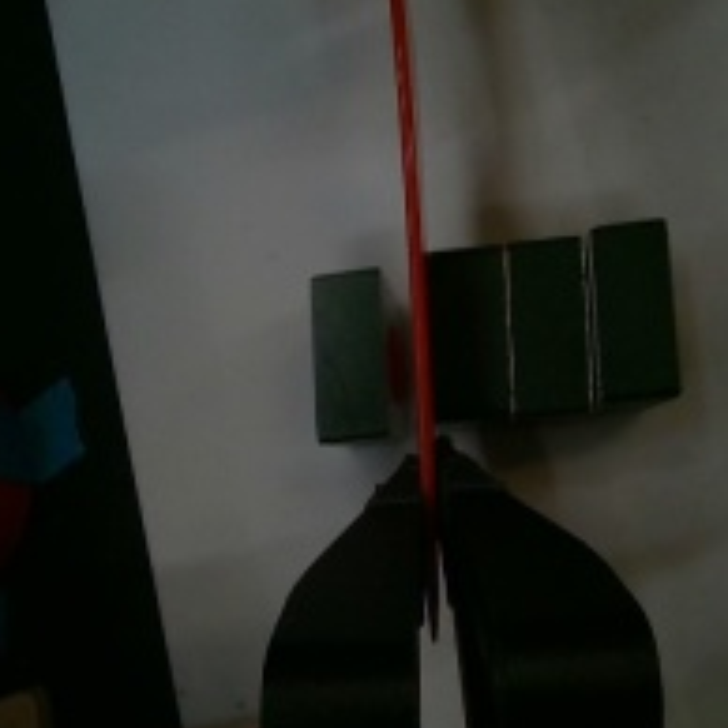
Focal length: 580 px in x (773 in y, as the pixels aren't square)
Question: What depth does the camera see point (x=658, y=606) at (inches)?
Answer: Approximately 6 inches

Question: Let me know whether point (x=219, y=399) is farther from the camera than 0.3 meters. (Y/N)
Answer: N

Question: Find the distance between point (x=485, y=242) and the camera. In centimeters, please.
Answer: Approximately 18 centimeters

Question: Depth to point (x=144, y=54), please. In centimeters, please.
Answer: Approximately 22 centimeters

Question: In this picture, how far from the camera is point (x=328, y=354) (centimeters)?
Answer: Approximately 15 centimeters

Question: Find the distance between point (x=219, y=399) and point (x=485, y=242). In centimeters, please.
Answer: Approximately 10 centimeters

